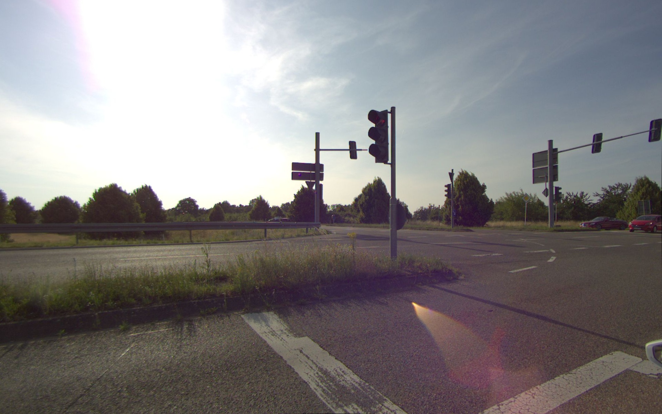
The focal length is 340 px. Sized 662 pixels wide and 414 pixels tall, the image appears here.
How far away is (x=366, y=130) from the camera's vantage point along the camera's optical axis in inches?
302

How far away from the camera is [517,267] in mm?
8687

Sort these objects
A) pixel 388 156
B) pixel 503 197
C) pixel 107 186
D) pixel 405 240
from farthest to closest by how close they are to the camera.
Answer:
pixel 503 197
pixel 107 186
pixel 405 240
pixel 388 156

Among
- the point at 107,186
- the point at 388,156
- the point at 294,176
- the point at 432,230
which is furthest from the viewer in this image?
the point at 107,186

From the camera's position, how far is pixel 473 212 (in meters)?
45.8

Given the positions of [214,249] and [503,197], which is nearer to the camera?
[214,249]

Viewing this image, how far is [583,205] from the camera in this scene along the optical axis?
68806 millimetres

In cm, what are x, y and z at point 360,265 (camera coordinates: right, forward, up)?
(55, 687, -108)

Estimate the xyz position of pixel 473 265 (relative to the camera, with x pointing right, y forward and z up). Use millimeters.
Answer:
(3691, 8918, -1415)

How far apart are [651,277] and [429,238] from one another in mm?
9212

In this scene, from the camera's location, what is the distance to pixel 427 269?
24.3ft

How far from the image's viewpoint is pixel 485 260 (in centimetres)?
963

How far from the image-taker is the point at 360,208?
185 feet

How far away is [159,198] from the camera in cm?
5595

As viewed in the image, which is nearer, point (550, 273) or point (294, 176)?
point (550, 273)

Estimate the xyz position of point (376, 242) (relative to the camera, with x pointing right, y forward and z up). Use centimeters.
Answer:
(185, 1460, -134)

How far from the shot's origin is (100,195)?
37.0 metres

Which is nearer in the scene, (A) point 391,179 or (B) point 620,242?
(A) point 391,179

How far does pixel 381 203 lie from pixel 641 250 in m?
41.9

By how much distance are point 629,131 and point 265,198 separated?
64.9m

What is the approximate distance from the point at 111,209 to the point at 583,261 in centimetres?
4215

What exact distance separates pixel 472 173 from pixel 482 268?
42.1 meters

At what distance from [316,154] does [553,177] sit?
20.1 m
